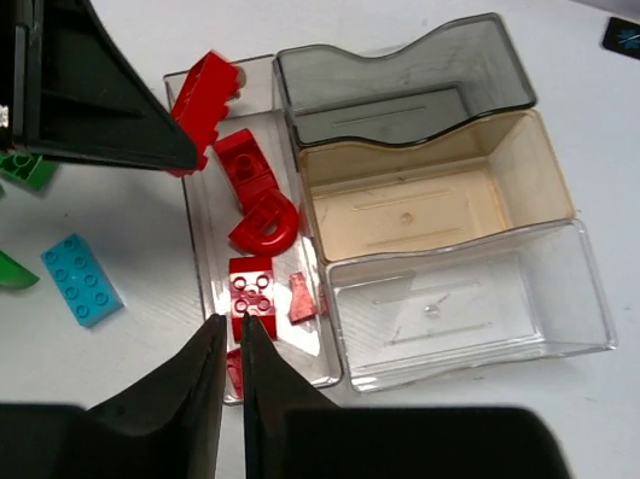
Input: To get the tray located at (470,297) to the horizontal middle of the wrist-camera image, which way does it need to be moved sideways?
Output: left
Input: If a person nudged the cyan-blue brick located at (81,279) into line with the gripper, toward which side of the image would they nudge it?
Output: right
